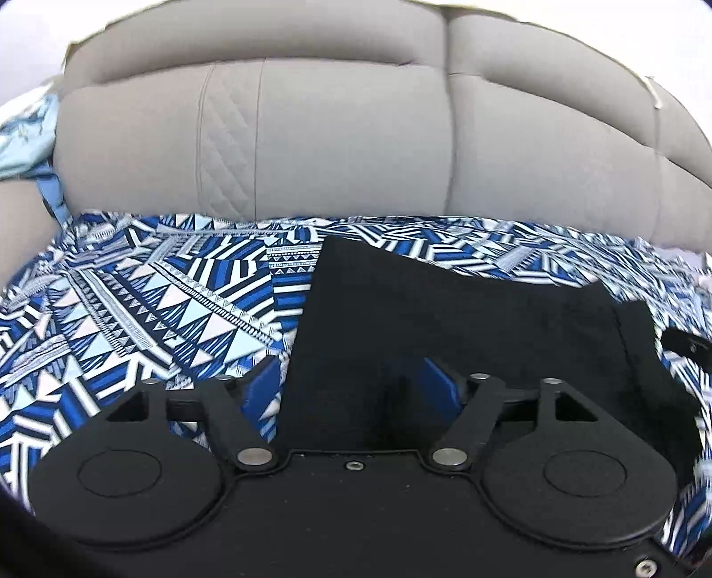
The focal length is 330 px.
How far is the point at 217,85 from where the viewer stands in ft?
1.155

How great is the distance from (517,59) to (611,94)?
0.816ft

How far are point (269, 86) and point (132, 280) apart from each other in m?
0.286

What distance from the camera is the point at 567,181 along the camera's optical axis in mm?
467

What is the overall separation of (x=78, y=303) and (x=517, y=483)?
334mm

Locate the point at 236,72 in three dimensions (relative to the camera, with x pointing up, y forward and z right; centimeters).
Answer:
(27.5, 35.7, -15.6)

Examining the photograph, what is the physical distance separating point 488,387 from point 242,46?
1.572ft

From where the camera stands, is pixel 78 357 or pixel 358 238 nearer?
pixel 78 357

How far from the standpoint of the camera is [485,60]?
0.418 meters

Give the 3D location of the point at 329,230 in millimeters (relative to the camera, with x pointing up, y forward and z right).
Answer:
(61, 394, -30)

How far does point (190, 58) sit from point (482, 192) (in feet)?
1.559

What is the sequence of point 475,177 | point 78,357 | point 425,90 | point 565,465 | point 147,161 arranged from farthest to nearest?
point 475,177
point 425,90
point 147,161
point 78,357
point 565,465

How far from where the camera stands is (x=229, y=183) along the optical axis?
0.392 meters

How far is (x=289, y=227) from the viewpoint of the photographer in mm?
399

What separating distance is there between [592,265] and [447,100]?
0.316m

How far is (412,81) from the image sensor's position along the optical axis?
411 mm

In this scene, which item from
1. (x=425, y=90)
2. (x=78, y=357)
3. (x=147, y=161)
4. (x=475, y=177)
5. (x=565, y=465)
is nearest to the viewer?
(x=565, y=465)

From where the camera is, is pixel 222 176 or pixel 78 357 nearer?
pixel 78 357

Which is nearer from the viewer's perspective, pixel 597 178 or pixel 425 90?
pixel 425 90

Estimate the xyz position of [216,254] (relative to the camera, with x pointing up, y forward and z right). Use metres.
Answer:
(0.028, 0.317, -0.139)

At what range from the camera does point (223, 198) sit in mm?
401

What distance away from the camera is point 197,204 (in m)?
0.398

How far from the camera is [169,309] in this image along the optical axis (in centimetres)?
24.1
